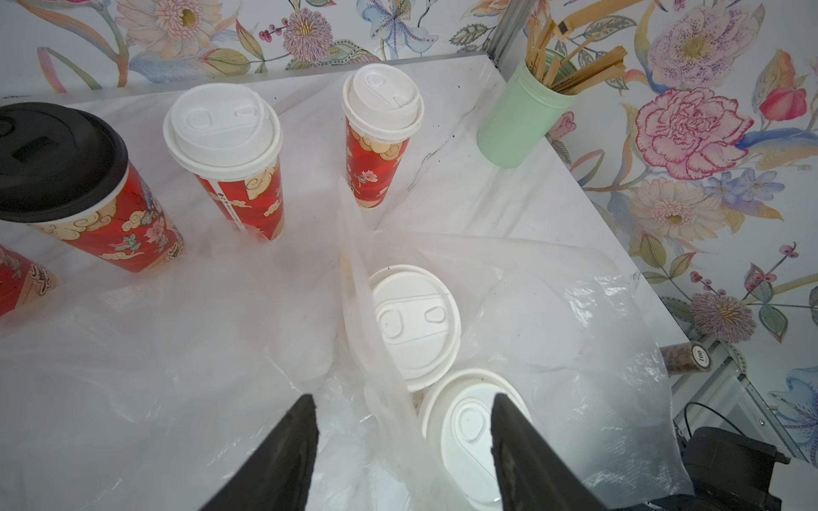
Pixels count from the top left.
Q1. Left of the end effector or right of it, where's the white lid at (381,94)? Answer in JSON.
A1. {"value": "left"}

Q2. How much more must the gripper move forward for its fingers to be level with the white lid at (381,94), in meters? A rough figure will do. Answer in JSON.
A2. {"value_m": 0.26}

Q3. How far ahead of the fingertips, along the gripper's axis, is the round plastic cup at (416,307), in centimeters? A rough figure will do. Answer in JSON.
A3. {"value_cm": 11}

